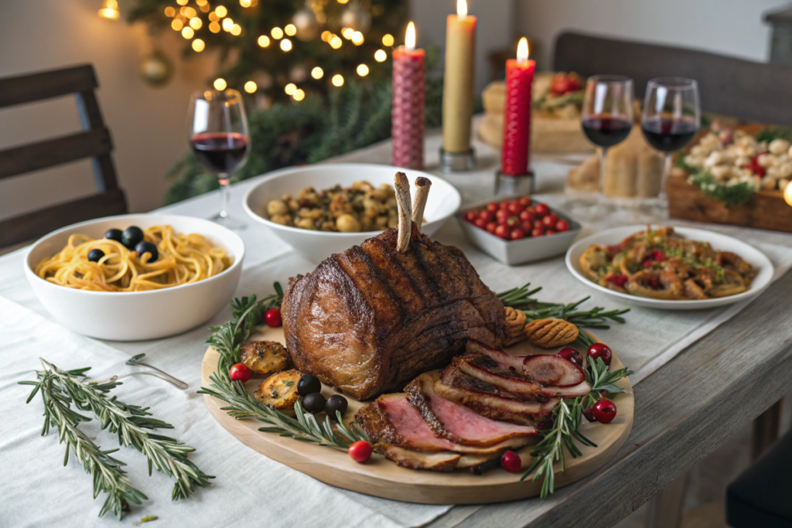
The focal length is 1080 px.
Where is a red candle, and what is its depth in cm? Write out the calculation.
Location: (407, 103)
Opposite edges: (407, 168), (411, 22)
Apparent size = √((411 - 407)² + (168 - 22)²) = 146 px
Actual size ≈ 20.1 cm
Depth = focal length × actual size / apparent size = 1080 × 20.1 / 146 = 148.7 cm
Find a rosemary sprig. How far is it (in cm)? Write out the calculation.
Location: (134, 429)
Opposite edges: (41, 359), (204, 486)
Apparent size = √((204 - 41)² + (486 - 359)²) = 207 px
Actual size ≈ 17.5 cm
Depth = focal length × actual size / apparent size = 1080 × 17.5 / 207 = 91.3 cm
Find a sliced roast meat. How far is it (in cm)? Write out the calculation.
Location: (415, 427)
Opposite edges: (356, 413), (521, 447)
Apparent size = √((521 - 356)² + (447 - 413)²) = 168 px
Actual size ≈ 13.7 cm
Depth = focal length × actual size / apparent size = 1080 × 13.7 / 168 = 88.1 cm
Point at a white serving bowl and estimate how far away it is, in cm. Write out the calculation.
Location: (137, 303)
Opposite edges: (35, 292), (238, 277)
Apparent size = √((238 - 35)² + (292 - 277)²) = 204 px
Actual size ≈ 19.7 cm
Depth = focal length × actual size / apparent size = 1080 × 19.7 / 204 = 104.3 cm
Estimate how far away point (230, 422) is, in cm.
91.6
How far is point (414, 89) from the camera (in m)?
1.479
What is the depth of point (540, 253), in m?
1.238
